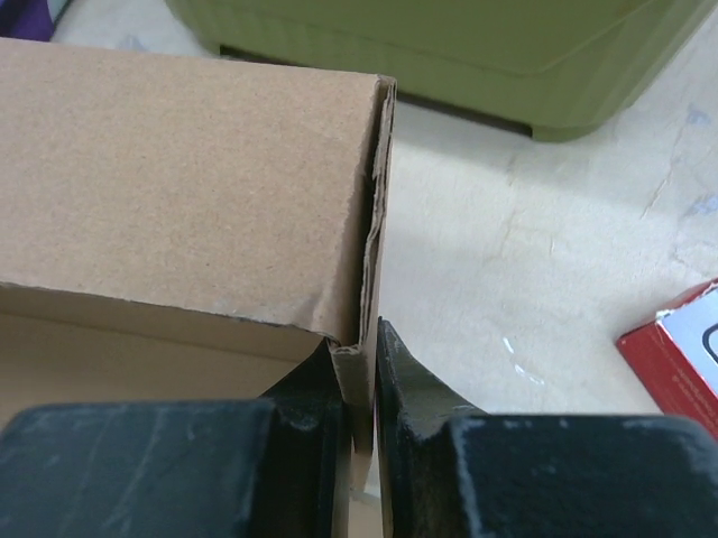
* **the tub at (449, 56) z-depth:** 10 inches
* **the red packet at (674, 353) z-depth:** 8 inches
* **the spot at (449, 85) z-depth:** 11 inches
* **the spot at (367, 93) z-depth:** 3 inches
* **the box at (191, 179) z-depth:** 3 inches
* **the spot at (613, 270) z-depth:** 10 inches
